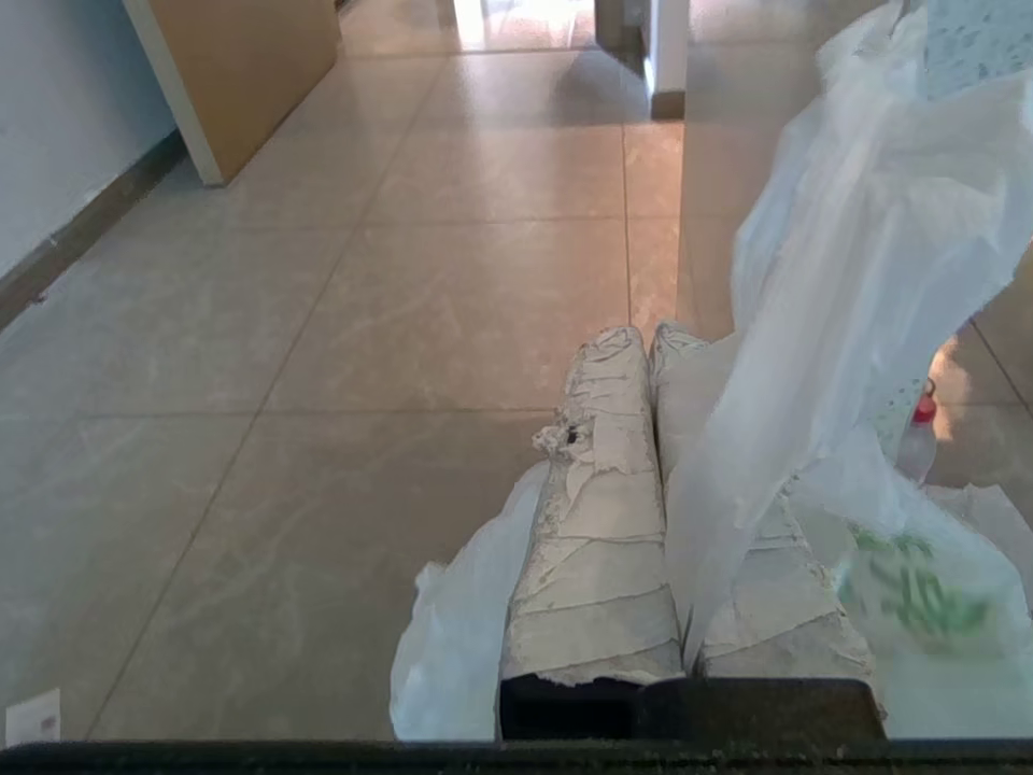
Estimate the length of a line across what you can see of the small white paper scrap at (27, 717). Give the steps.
True span ≈ 6.0 cm
Edges: (6, 720), (60, 714)
Apparent span = √((60 - 6)² + (720 - 714)²) = 54 px
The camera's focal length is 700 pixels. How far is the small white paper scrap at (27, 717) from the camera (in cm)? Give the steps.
Distance = focal length × true span / apparent span = 700 × 6.0 / 54 = 77.8 cm
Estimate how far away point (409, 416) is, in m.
1.105
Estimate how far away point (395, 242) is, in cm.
151.0
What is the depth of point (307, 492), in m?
0.998
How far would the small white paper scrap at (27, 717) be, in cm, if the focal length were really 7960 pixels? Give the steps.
Distance = focal length × true span / apparent span = 7960 × 6.0 / 54 = 884.4 cm
